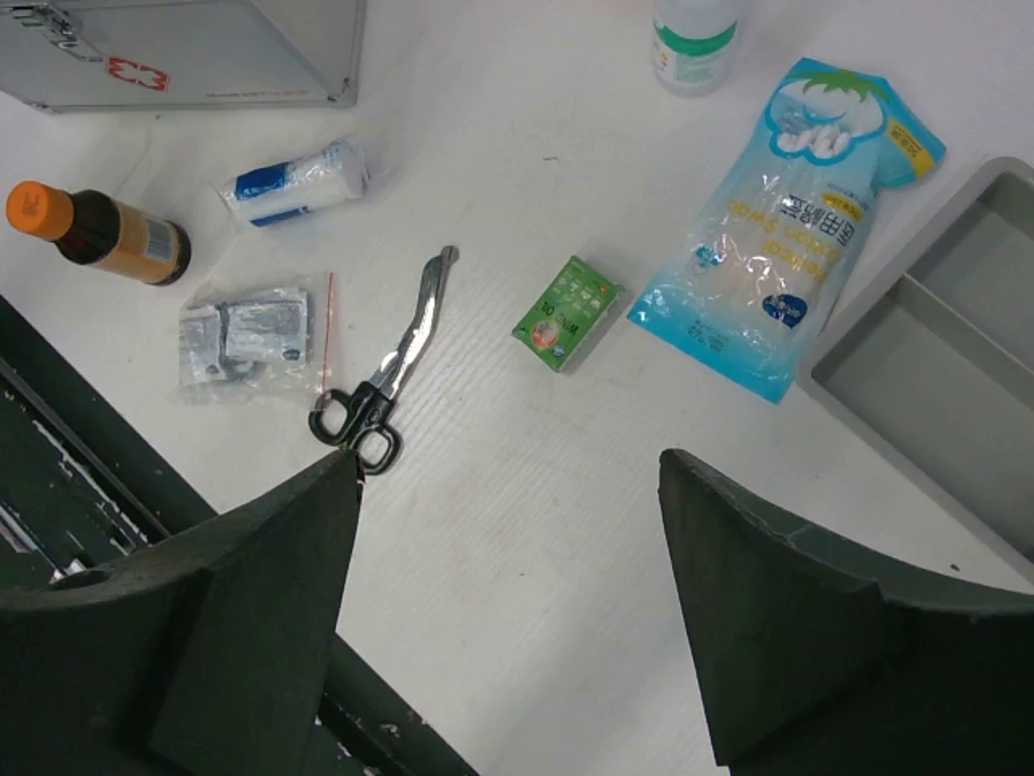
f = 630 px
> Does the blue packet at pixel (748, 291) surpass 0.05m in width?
Yes
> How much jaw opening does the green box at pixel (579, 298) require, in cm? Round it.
3
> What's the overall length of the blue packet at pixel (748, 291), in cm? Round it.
17
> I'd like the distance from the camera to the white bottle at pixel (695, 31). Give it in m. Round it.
0.30
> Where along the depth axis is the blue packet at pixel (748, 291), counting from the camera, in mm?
336
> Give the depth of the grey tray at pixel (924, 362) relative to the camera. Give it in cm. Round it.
32
